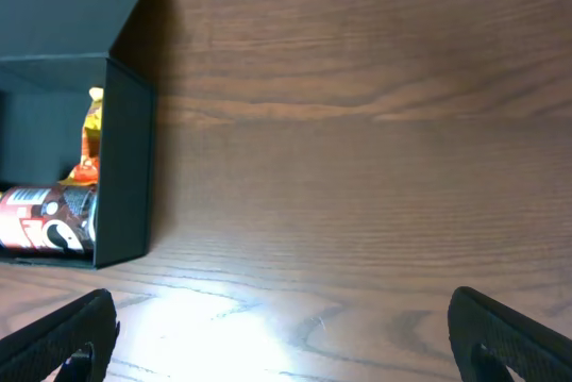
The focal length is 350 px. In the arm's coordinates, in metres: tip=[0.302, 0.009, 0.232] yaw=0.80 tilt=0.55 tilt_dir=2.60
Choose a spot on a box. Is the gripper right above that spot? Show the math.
Box: pixel (27, 57)
Where the gripper would land: (313, 250)
Error right in the picture ≈ -0.246 m
Error up in the picture ≈ 0.170 m
Picture right, in the arm's axes = (cos(yaw), sin(yaw)) = (cos(0.80), sin(0.80)) = (0.697, 0.717)
Picture up, in the arm's axes = (-sin(yaw), cos(yaw)) = (-0.717, 0.697)
Move = error right * picture right + error up * picture up = -0.246 * (0.697, 0.717) + 0.170 * (-0.717, 0.697) = (-0.293, -0.058) m
Target = tip + move = (0.302, 0.009) + (-0.293, -0.058) = (0.009, -0.049) m
Length of the move = sqrt((-0.293)^2 + (-0.058)^2) = 0.299 m
Lined up (within 0.02 m)? 0.299 >= 0.02, so no
